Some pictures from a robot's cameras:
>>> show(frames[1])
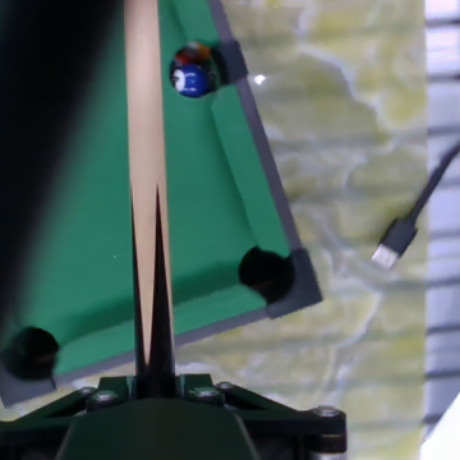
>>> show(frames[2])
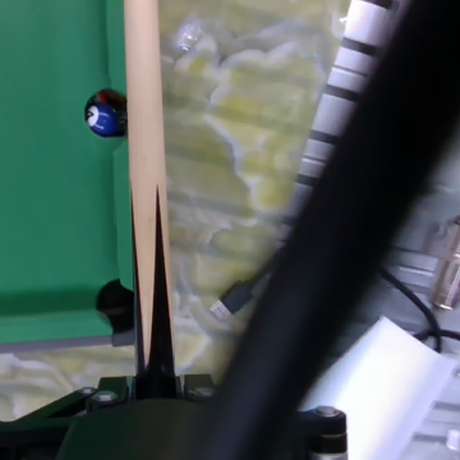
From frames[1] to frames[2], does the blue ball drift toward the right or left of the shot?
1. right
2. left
2
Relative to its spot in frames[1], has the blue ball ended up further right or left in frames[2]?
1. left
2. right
1
